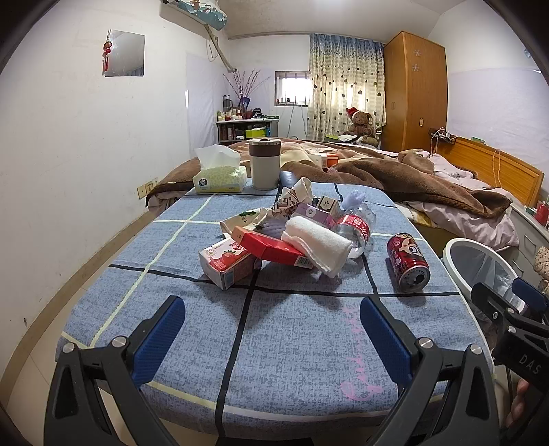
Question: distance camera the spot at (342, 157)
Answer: 109.0 centimeters

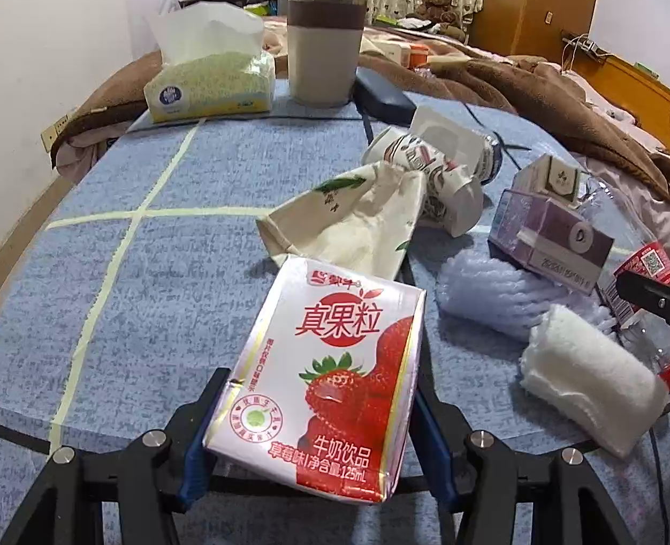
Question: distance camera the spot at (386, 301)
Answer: 10.2 centimeters

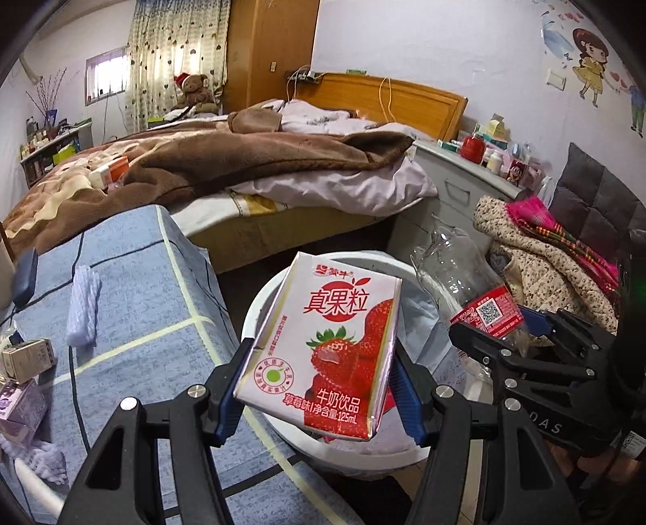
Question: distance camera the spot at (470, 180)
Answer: 61.1 centimeters

